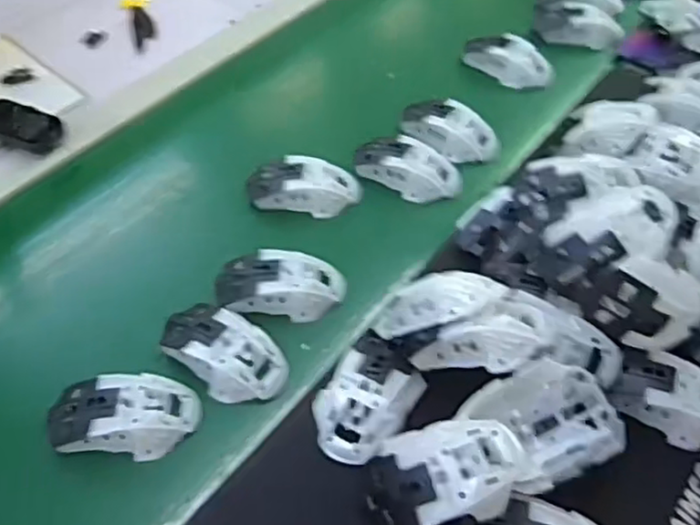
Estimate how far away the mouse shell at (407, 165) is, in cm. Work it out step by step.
Edge pixels: (361, 145), (457, 195)
Real size ≈ 11.4 cm
Size in pixels = sqrt((457 - 361)^2 + (195 - 145)^2) = 108 px
Focal length ≈ 660 px
Distance from the camera = focal length * real size / size in pixels = 660 * 11.4 / 108 = 69.7 cm
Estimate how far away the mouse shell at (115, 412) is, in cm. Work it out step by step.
Edge pixels: (47, 417), (202, 417)
Real size ≈ 12.2 cm
Size in pixels = 202 - 47 = 155 px
Distance from the camera = focal length * real size / size in pixels = 660 * 12.2 / 155 = 51.9 cm
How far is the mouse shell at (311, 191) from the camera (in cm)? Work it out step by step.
Edge pixels: (248, 179), (361, 197)
Real size ≈ 12.0 cm
Size in pixels = sqrt((361 - 248)^2 + (197 - 179)^2) = 114 px
Distance from the camera = focal length * real size / size in pixels = 660 * 12.0 / 114 = 69.5 cm
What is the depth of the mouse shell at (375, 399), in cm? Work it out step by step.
Edge pixels: (402, 356), (323, 454)
Real size ≈ 9.9 cm
Size in pixels = sqrt((402 - 323)^2 + (454 - 356)^2) = 126 px
Distance from the camera = focal length * real size / size in pixels = 660 * 9.9 / 126 = 51.9 cm
